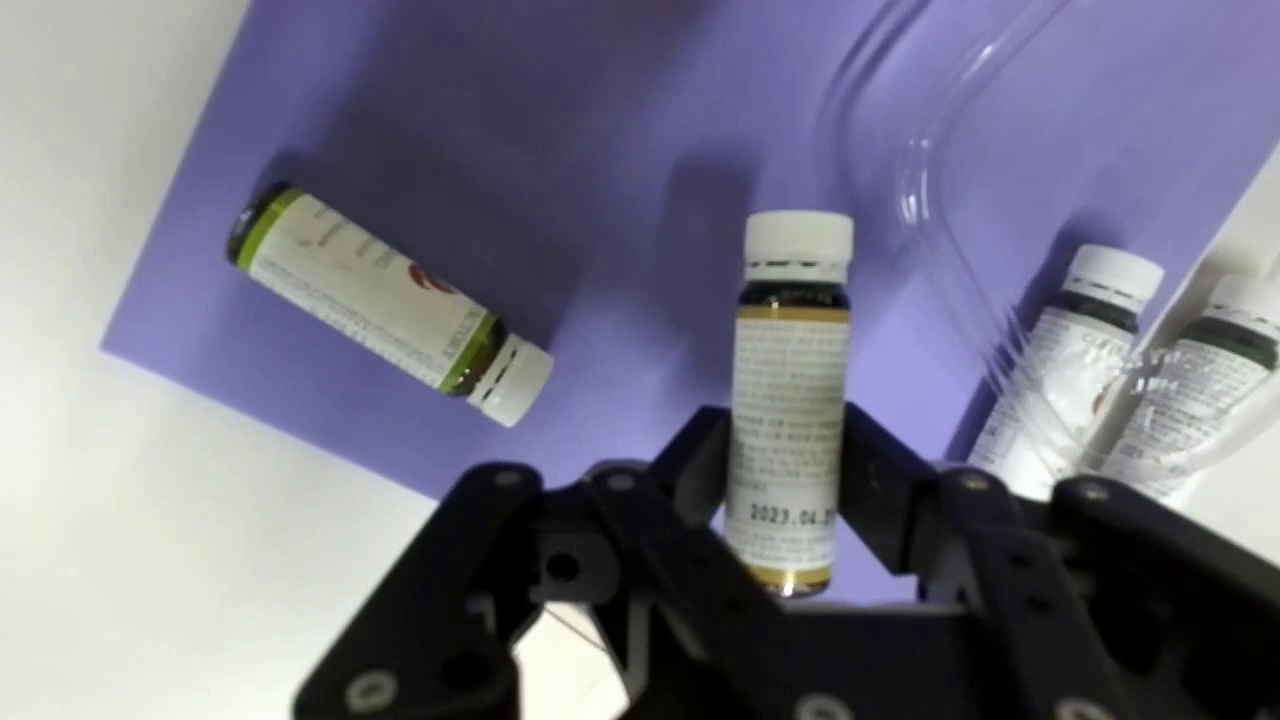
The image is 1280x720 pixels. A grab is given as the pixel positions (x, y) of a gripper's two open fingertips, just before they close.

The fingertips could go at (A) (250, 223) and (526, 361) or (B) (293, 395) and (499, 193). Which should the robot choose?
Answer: B

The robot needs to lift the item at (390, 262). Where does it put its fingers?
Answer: [[359, 374], [455, 230]]

